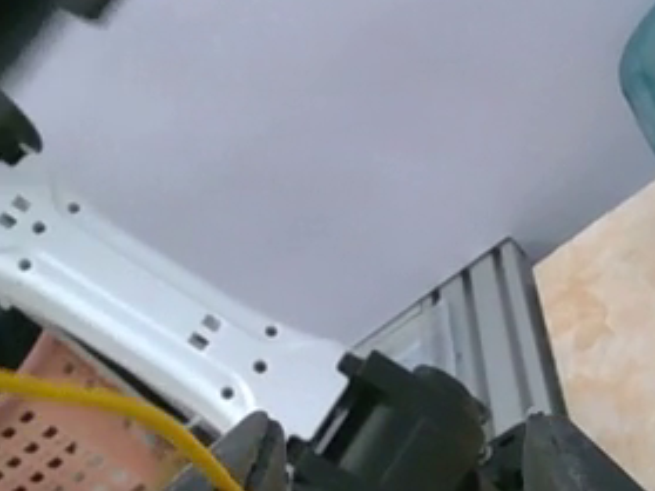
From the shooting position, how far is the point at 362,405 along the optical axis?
0.458m

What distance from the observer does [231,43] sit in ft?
2.353

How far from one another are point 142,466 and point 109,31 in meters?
0.363

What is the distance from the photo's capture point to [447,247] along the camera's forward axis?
789 millimetres

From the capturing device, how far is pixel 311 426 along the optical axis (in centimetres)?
45.1

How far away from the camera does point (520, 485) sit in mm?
556

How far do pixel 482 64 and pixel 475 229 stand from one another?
0.433ft

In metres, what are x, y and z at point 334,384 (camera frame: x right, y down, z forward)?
(0.004, 0.063, 0.460)

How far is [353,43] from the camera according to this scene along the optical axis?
0.712 metres

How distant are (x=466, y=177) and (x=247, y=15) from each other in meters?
0.196

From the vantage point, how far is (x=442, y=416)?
1.500ft

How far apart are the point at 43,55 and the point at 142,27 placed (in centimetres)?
7.3

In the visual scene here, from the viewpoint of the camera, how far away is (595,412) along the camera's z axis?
57.0 cm

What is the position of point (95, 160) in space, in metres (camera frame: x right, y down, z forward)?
(-0.167, -0.061, 0.767)

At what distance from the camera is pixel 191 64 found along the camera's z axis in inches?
28.55

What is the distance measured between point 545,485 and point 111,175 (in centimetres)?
68.9

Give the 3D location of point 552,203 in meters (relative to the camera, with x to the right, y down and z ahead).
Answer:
(0.173, -0.032, 0.765)

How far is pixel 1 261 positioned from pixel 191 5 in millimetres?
296
